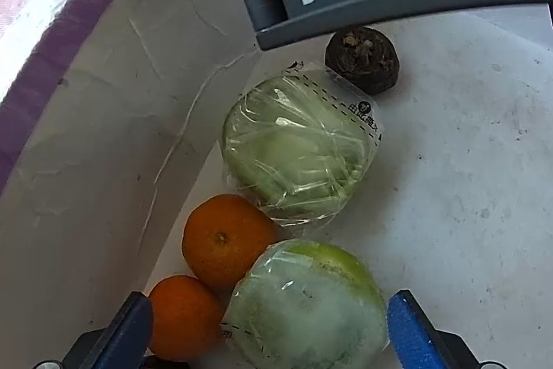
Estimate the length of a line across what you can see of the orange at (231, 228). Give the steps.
True size ≈ 3.8 cm
Opposite edges: (192, 271), (254, 205)
Size in pixels = √((254 - 192)² + (271 - 205)²) = 91 px
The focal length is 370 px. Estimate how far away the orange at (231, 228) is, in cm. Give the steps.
Depth = focal length · true size / size in pixels = 370 · 3.8 / 91 = 15.5 cm
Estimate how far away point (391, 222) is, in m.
0.17
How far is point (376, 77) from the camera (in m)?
0.17
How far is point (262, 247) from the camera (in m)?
0.14
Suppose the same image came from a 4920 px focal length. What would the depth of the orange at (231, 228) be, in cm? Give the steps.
Depth = focal length · true size / size in pixels = 4920 · 3.8 / 91 = 205.5 cm
